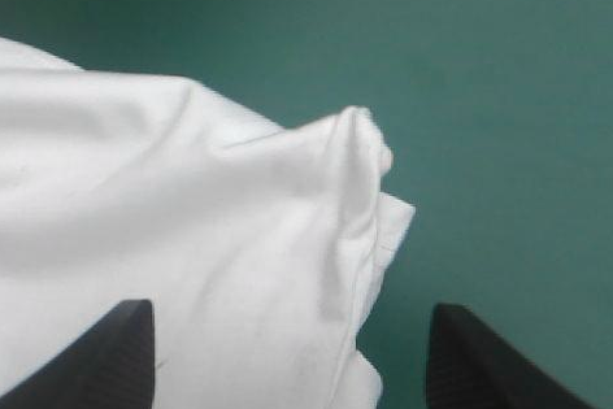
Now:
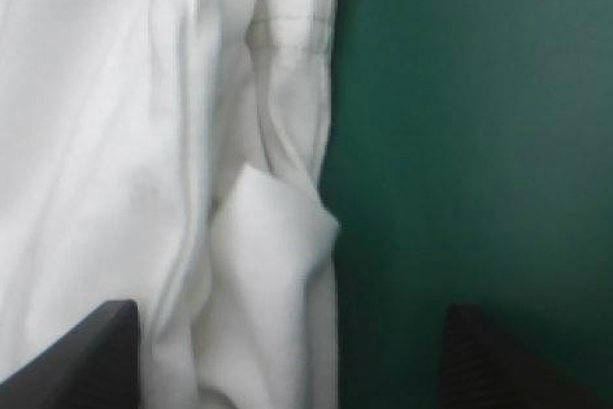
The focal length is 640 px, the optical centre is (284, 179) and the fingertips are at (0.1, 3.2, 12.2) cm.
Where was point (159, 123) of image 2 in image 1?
[331, 322]
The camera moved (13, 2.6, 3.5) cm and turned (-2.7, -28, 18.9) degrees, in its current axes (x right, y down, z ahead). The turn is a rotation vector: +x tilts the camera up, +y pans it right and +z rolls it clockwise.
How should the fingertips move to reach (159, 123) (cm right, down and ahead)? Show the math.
In image 1: (331, 322)
Lens distortion: small
Without the rotation = (331, 322) rotated by (2.7, 28, -18.9) degrees = (730, 230)
Parallax in x = 730 − 159 = 571 px
Pixels from centre = 730 − 284 = 446 px
Depth = (focal length × move right − pixels from centre × move ahead) ÷ parallax = (640 × 13 − 446 × 3.5) ÷ 571 = (8320 − 1561) ÷ 571 = 6759 ÷ 571 = 11.8 cm
Right of the camera = (x − centre x) × depth ÷ focal length = (159 − 284) × 11.8 ÷ 640 = -2.3 cm
Down from the camera = (y − centre y) × depth ÷ focal length = (123 − 179) × 11.8 ÷ 640 = -1.0 cm
From the fingertips = (right, down, depth) − fingertips = (-2.3, -1.0, 11.8) − (0.1, 3.2, 12.2) = (-2.4, -4.2, -0.4) cm
Would the fingertips close on that exact spot? no
